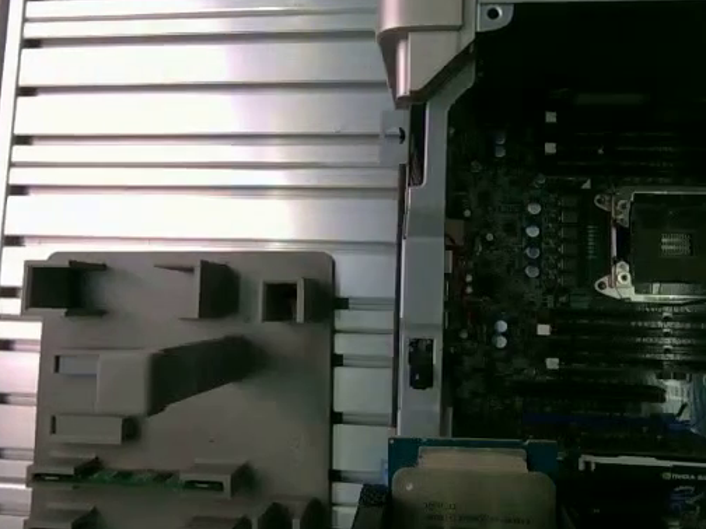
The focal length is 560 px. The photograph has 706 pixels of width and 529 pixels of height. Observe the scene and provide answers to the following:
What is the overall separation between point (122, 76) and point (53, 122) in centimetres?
6.0

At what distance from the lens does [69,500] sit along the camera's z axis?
1.285ft

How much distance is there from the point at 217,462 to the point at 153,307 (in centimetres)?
11.4

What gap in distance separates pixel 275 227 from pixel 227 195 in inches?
1.62

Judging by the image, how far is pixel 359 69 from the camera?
0.390 meters

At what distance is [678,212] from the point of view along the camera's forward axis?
311 millimetres

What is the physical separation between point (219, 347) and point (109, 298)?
95 millimetres

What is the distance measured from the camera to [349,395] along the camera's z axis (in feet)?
1.242

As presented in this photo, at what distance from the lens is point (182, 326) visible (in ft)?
1.270

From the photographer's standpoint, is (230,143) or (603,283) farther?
(230,143)

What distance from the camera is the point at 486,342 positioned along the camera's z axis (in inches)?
12.72

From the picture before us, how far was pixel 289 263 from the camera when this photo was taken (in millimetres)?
385

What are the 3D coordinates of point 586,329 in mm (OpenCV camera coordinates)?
(136, 38, 315)

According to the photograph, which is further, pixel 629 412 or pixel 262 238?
pixel 262 238

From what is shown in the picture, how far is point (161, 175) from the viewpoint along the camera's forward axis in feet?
1.317

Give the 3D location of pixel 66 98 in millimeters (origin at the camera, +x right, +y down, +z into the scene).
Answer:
(-209, -122, 415)

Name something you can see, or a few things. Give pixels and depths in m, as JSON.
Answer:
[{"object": "green memory stick", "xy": [114, 477], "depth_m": 0.382}]

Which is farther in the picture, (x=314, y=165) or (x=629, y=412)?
(x=314, y=165)
